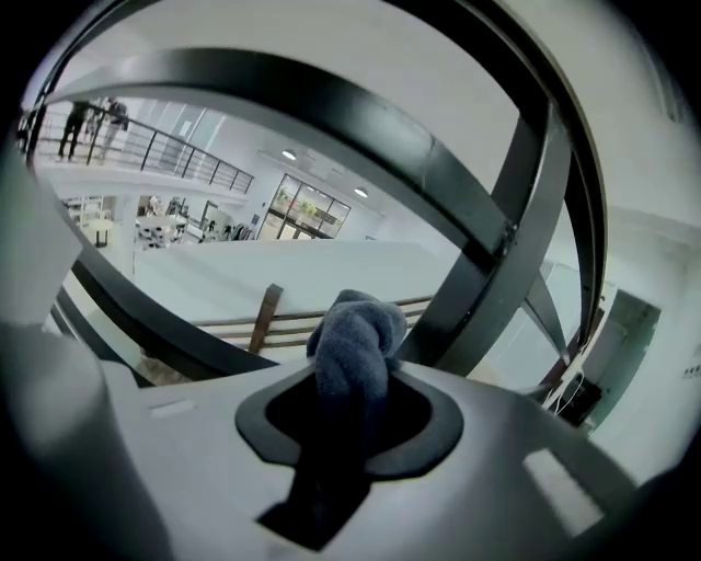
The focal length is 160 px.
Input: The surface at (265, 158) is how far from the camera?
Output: 578 centimeters
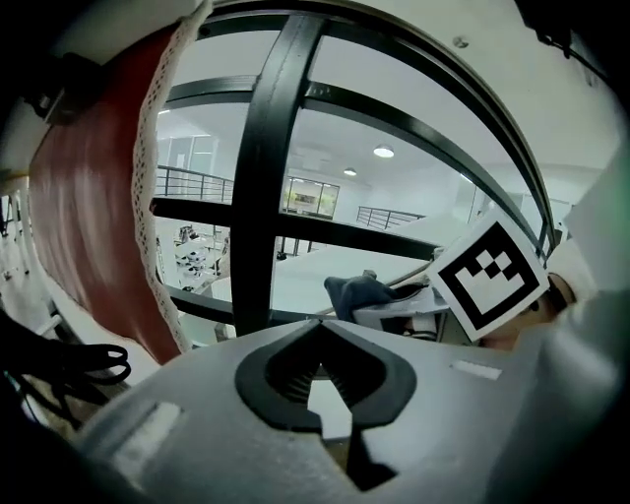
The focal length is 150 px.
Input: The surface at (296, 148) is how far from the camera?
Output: 520 centimeters
